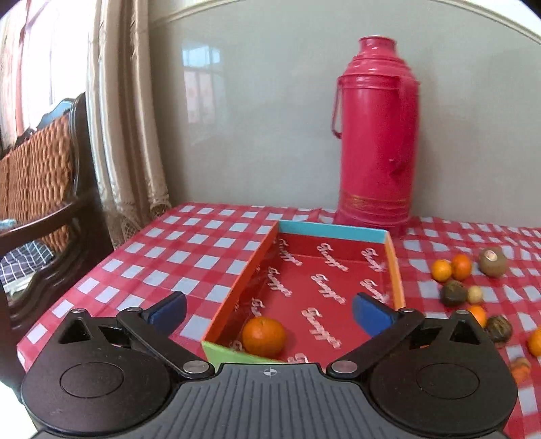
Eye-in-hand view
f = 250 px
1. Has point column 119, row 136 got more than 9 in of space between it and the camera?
yes
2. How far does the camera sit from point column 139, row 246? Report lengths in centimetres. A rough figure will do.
approx. 44 cm
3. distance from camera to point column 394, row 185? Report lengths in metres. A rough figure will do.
approx. 0.37 m
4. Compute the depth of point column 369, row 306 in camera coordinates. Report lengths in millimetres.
approx. 116 mm
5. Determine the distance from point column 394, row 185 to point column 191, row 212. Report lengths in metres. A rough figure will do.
approx. 0.43 m
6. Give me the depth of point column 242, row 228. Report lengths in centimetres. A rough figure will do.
approx. 49 cm
